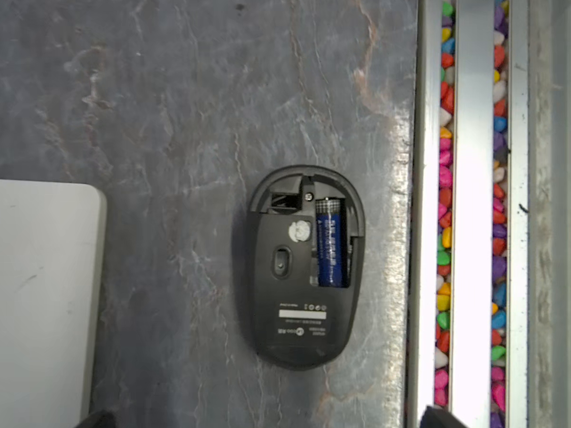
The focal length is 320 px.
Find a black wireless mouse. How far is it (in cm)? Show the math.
Location: (304, 224)
Edges: (250, 267), (361, 267)
Span in the image = 361 - 250 = 111 px
True span ≈ 5.5 cm
Distance from the camera = focal length · true span / span in the image = 320 · 5.5 / 111 = 15.9 cm
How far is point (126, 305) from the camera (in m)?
0.189
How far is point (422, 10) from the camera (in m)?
0.189
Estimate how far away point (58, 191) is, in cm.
18.4
